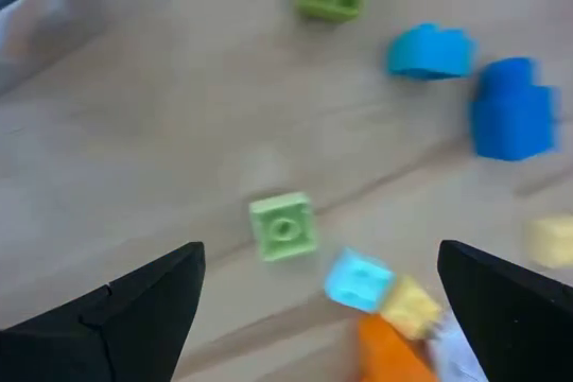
Suppose two copies of the yellow block at (411,306) slid sideways at the same speed in opposite directions. Which way, right or left, is the one that exits the photo last going?
Answer: left
In the camera image, is it false that the light green block at (282,225) isn't on the yellow block at (411,306)'s right?
Answer: no
Is a small rightward camera yaw a good way to centre the orange block at (395,352)?
Answer: yes
